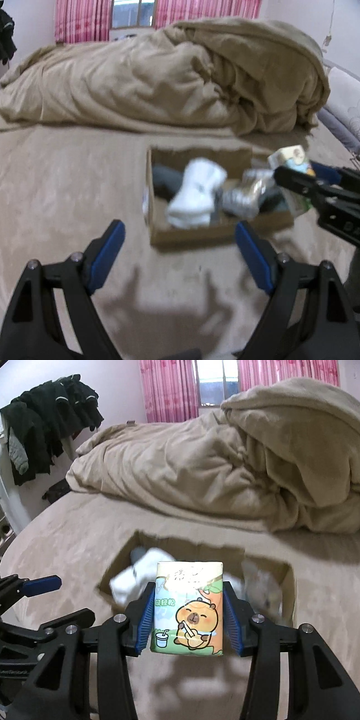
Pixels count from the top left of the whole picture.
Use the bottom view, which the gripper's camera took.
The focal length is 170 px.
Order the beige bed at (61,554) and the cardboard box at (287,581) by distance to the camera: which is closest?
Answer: cardboard box
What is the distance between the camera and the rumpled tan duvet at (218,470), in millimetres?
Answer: 337
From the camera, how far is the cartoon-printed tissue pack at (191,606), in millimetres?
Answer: 101
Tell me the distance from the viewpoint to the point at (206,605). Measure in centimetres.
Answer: 10.0
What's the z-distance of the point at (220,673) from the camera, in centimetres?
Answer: 16.6
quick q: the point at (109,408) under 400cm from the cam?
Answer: Yep
